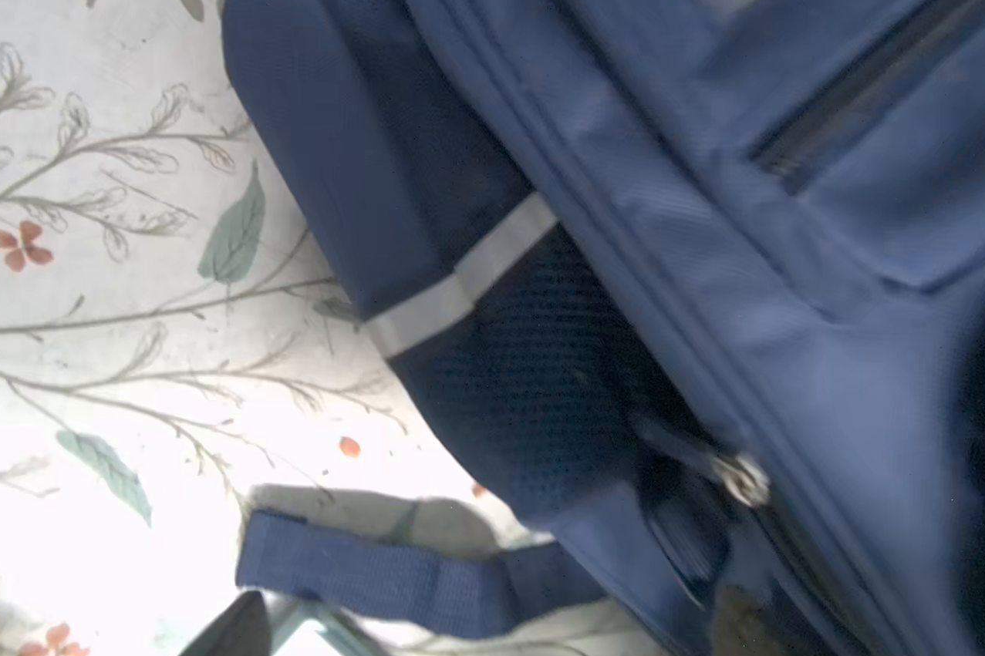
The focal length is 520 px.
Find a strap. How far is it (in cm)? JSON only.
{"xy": [460, 598], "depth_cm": 16.5}
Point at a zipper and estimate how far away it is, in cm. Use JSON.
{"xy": [845, 106], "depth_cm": 9.6}
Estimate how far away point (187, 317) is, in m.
0.15
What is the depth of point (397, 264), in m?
0.13
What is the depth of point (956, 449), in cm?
10.9
